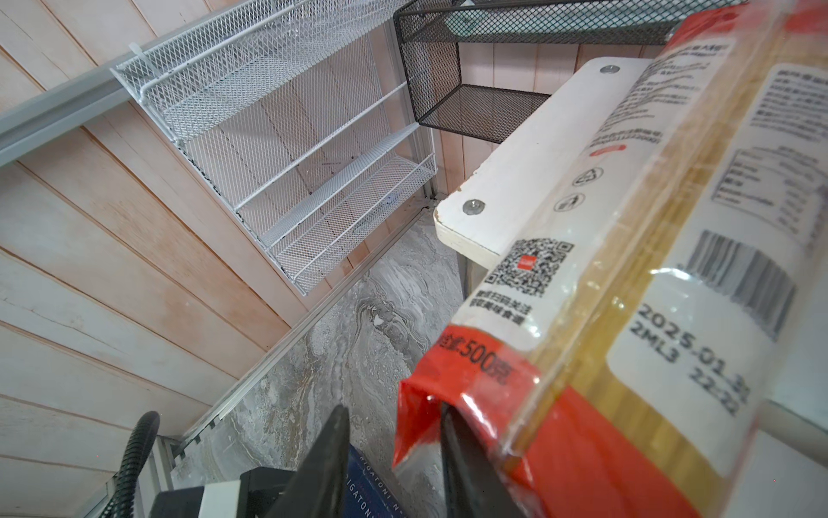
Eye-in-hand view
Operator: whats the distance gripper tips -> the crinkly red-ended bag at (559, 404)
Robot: Around 50 mm to the crinkly red-ended bag at (559, 404).
